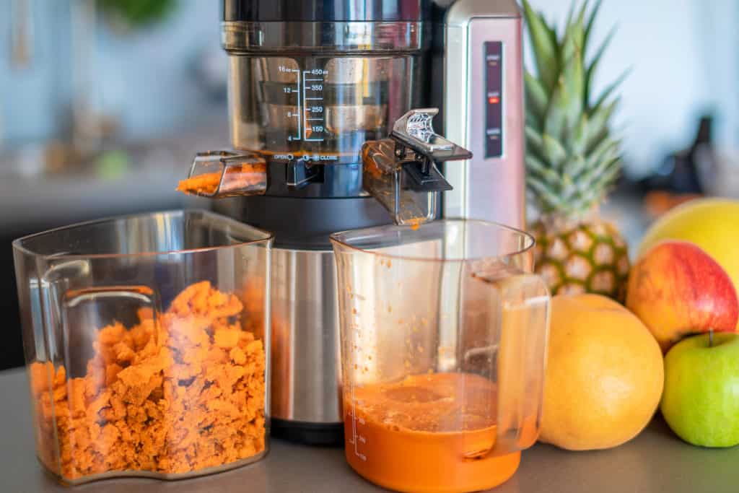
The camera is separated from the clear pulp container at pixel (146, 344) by 81.3 centimeters.
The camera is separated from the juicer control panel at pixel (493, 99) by 92.4 centimeters.
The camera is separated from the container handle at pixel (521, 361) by 77.3 centimeters.
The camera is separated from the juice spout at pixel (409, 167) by 83.4 centimeters.
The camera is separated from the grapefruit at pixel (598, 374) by 84.9 centimeters.
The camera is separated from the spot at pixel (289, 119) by 86.5 centimeters.
